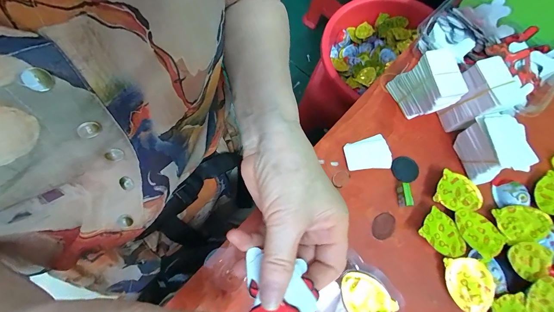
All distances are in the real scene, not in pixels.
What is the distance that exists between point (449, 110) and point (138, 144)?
0.332 metres

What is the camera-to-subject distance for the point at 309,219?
0.183 meters

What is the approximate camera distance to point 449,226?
27.9 centimetres

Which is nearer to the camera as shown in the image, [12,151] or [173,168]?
[12,151]

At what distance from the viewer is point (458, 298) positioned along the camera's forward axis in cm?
26.4

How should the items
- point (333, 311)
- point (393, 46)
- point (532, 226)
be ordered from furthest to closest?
point (393, 46) → point (532, 226) → point (333, 311)

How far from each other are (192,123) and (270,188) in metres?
0.084

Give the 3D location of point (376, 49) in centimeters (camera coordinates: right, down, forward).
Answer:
(25.1, -26.9, 66.5)

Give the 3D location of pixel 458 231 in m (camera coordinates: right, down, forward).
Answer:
(0.192, 0.080, 0.278)

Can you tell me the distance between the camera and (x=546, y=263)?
273mm

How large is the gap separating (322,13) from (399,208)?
3.081ft

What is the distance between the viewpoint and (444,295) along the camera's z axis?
268 millimetres

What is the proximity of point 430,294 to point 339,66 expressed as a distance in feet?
1.728

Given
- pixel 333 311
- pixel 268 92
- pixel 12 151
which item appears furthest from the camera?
pixel 333 311

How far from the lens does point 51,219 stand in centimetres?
21.2

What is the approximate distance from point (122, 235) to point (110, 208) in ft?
0.096

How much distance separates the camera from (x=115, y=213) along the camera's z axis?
0.221 m

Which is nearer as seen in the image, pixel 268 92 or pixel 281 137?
pixel 281 137

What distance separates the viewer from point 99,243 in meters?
0.229

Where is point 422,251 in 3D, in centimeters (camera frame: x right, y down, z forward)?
(15.8, 10.3, 28.5)

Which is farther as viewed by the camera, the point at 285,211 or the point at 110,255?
the point at 110,255

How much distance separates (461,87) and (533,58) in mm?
151

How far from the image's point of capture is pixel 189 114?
19.9cm
